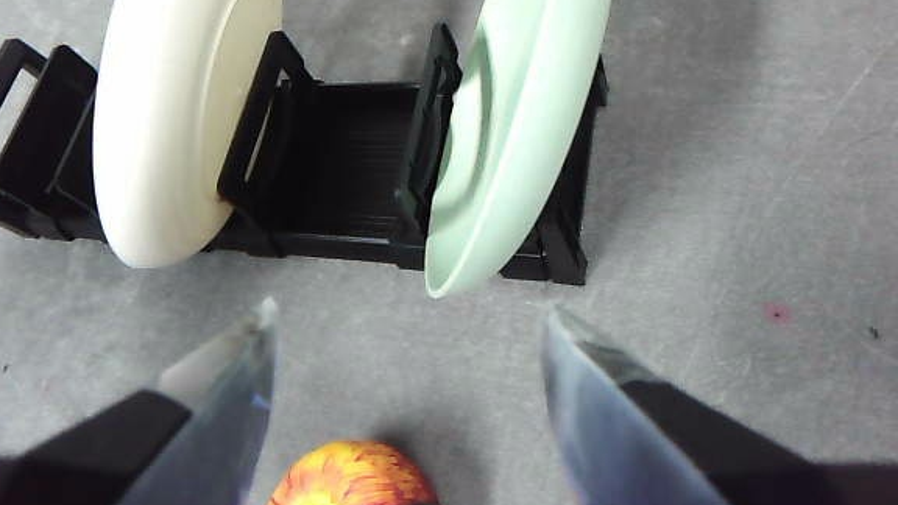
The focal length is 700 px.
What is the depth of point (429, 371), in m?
0.355
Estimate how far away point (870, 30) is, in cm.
35.2
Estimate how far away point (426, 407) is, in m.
0.348
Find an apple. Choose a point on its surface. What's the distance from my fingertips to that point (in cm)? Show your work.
Where the fingertips would meet: at (410, 325), depth ≈ 13.4 cm
Apple: at (345, 504), depth ≈ 27.7 cm
Ahead = object depth - fingertip depth = 27.7 - 13.4 = 14.3 cm
Right of the fingertips ≈ -2.6 cm
Down from the fingertips ≈ 9.8 cm
Total distance = √(ahead² + right² + down²) = √(14.3² + (-2.6)² + 9.8²) = 17.5 cm
